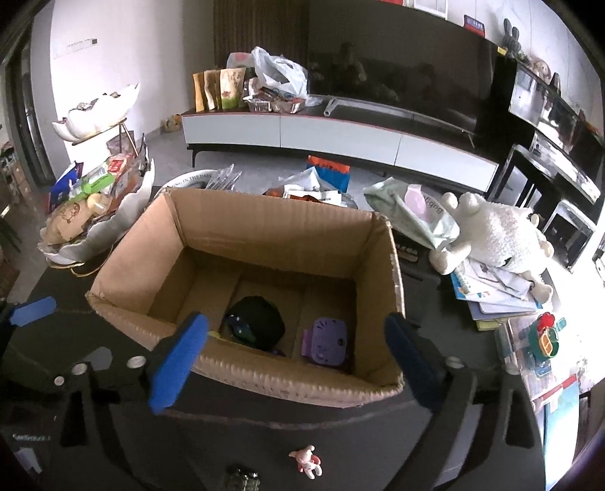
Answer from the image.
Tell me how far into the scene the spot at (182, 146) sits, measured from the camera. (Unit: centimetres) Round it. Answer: It's 179 cm away.
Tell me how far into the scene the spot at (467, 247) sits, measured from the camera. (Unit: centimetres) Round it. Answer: It's 30 cm away.
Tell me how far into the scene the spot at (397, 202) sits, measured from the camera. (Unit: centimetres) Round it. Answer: It's 30 cm away.
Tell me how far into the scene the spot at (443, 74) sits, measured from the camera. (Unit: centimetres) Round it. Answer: It's 88 cm away.
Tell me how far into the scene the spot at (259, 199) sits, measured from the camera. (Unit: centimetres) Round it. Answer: It's 21 cm away.
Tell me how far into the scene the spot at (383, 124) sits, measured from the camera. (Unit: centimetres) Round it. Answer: It's 106 cm away.
